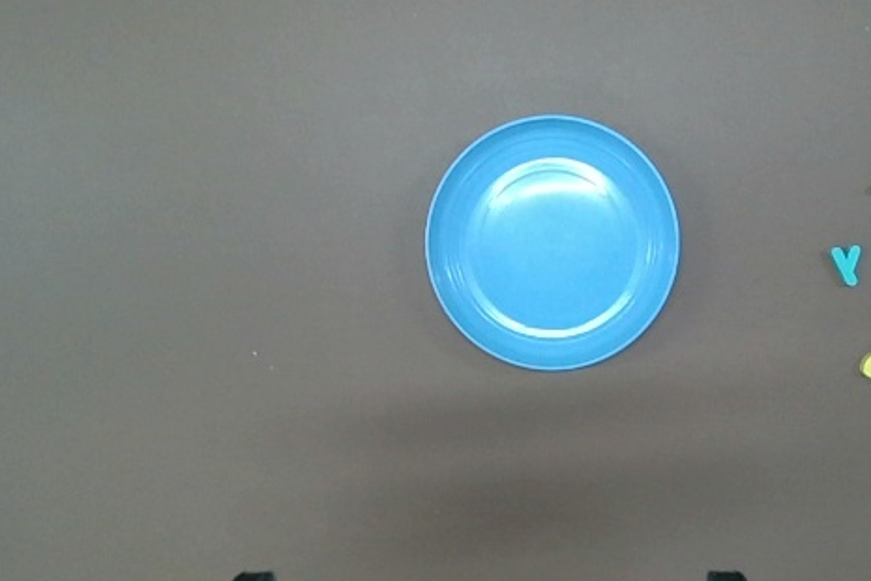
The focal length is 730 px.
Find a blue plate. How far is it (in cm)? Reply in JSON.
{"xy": [553, 242], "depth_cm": 58.1}
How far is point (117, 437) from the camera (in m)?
0.610
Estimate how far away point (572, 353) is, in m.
0.582
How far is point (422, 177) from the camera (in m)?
0.583
